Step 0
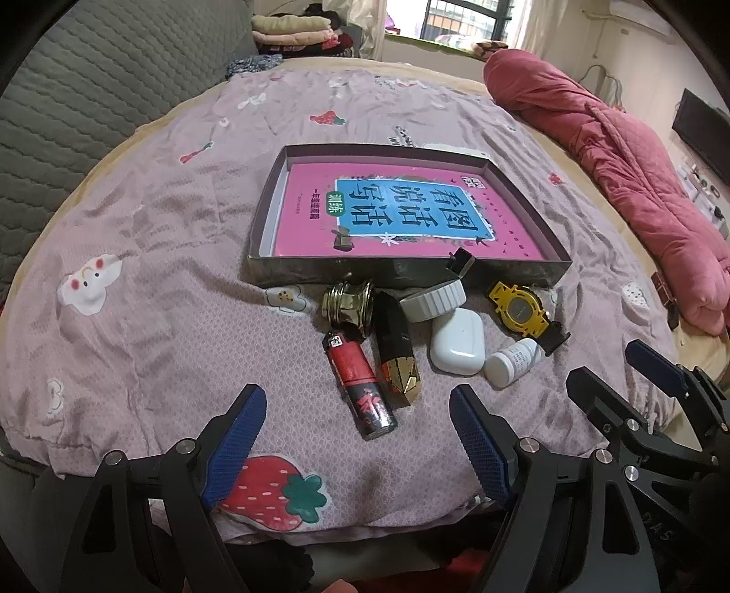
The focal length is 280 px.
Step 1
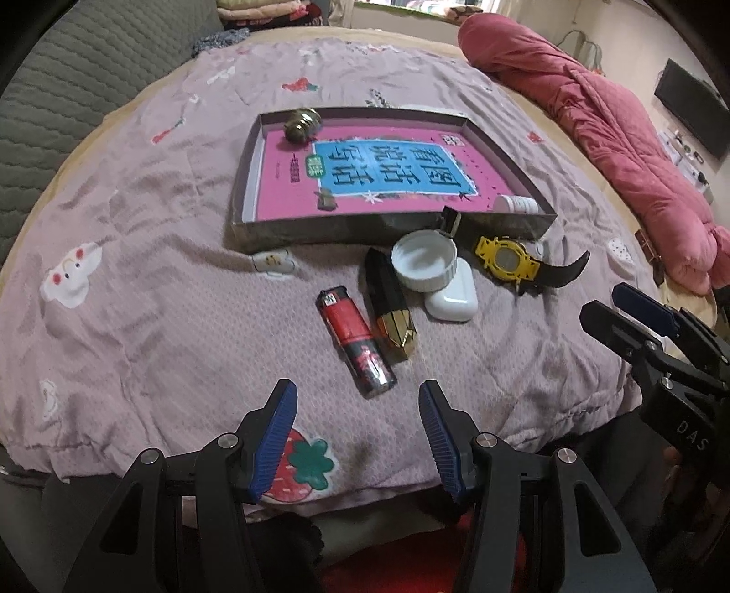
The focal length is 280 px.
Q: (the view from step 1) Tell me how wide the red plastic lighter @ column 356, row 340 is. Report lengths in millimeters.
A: 24 mm.
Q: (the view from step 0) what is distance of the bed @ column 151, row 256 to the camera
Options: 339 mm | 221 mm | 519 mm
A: 221 mm
